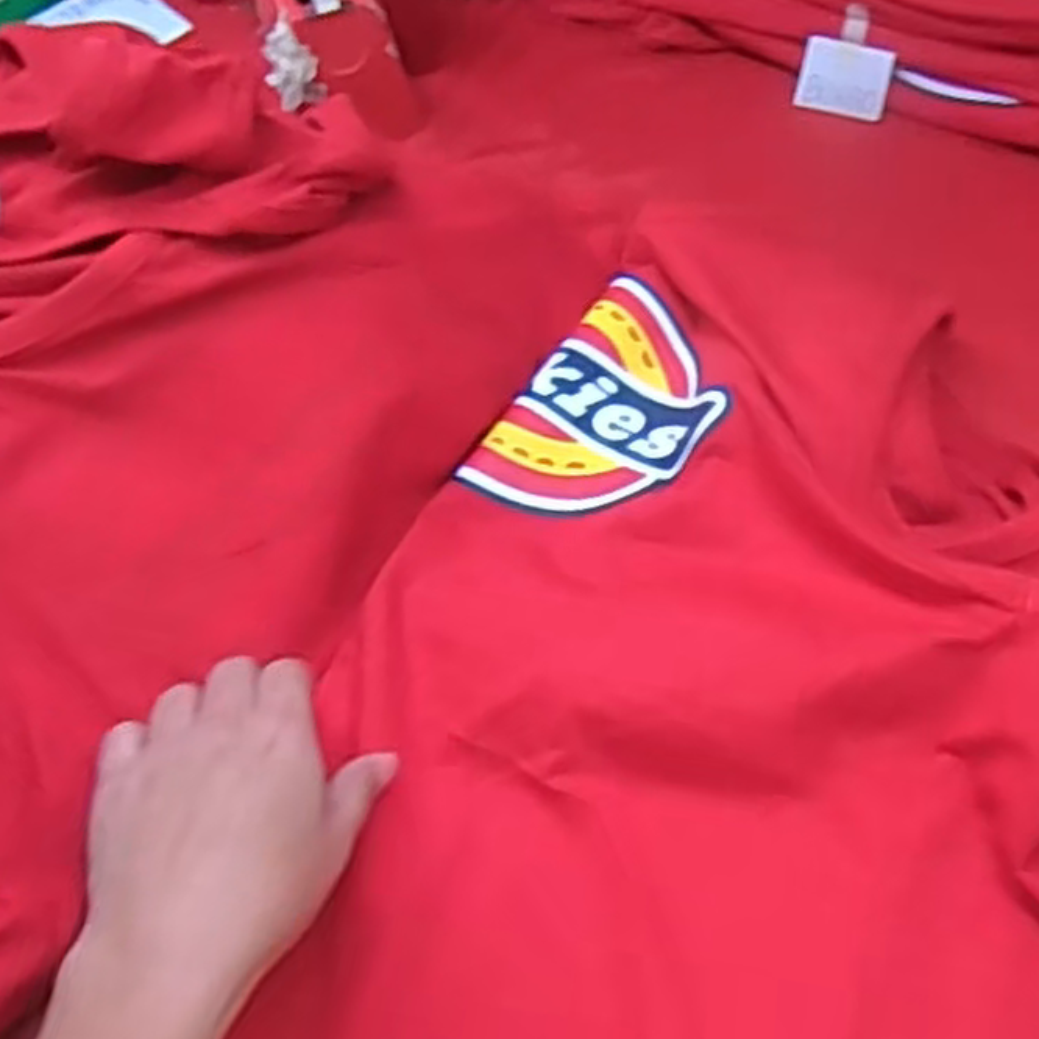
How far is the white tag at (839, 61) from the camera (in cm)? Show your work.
Opposite edges: (863, 6), (835, 117)
Real span ≈ 7.0 cm
Span in pixels = √((863 − 835)² + (117 − 6)²) = 114 px
Focal length ≈ 1140 px
Distance = focal length × real span ÷ span in pixels = 1140 × 7.0 ÷ 114 = 70.0 cm
